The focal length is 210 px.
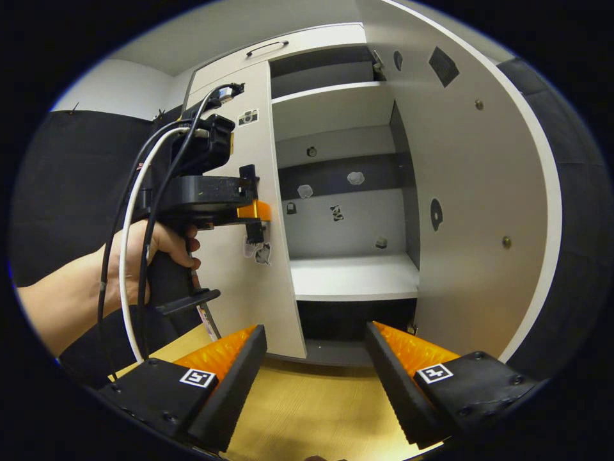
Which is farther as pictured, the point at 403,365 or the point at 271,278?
the point at 271,278

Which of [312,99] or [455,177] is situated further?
[312,99]

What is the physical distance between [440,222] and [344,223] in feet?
1.396

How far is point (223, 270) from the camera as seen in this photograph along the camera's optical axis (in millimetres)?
414

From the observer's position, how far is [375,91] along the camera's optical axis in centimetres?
32.9

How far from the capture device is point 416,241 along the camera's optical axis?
427 millimetres

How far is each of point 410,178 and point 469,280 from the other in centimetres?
35.1

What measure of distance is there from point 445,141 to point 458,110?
1.97 inches

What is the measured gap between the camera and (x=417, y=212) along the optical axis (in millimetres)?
390

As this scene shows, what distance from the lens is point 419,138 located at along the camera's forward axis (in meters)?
0.221

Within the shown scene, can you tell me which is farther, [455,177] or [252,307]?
[252,307]

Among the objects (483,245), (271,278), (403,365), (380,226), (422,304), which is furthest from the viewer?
(380,226)

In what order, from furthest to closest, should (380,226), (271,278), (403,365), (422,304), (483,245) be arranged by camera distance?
1. (380,226)
2. (271,278)
3. (422,304)
4. (483,245)
5. (403,365)

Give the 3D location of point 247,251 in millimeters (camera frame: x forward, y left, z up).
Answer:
(398, 121, -47)

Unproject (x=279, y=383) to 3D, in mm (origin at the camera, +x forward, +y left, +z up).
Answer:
(410, 80, -479)

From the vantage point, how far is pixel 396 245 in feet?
1.914

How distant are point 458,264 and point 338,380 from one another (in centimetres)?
49.6

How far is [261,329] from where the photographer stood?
5.27 inches

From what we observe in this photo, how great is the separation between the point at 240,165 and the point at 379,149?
1.384ft

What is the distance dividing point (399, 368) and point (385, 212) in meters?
0.558

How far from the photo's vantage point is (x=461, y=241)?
147mm

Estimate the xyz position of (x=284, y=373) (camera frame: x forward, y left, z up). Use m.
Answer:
(0.451, 0.068, -0.469)

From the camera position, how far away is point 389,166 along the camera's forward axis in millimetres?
551
